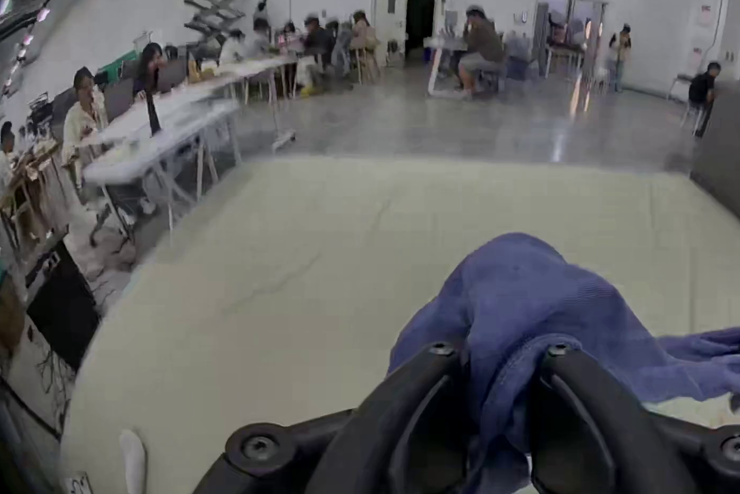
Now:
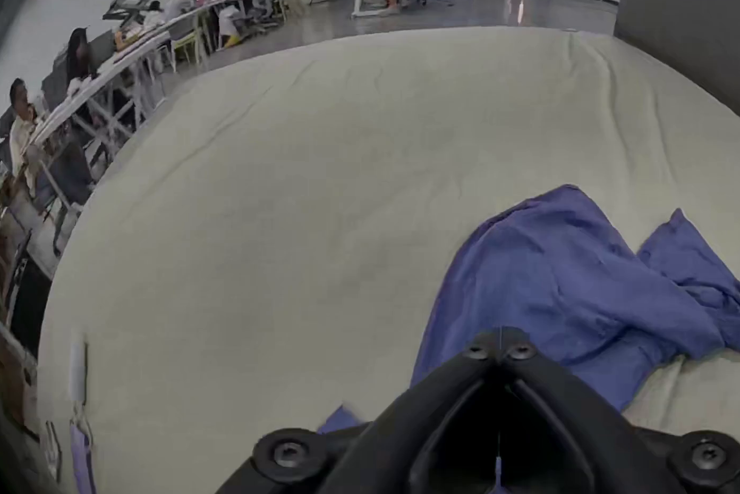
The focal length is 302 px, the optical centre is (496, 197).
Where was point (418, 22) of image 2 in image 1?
[490, 110]
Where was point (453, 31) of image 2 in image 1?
[536, 172]
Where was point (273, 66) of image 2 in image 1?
[351, 184]
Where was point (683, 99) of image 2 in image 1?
out of view
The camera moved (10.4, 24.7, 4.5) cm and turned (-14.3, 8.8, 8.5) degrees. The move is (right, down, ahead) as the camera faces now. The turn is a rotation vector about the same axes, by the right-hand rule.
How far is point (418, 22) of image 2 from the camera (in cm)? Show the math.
Match in image 1: (490, 110)
Lens distortion: too large to triangulate
Depth ~ 310.4 cm
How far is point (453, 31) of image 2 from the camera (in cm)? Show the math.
Match in image 1: (536, 172)
Lens distortion: too large to triangulate
Depth ~ 100.6 cm
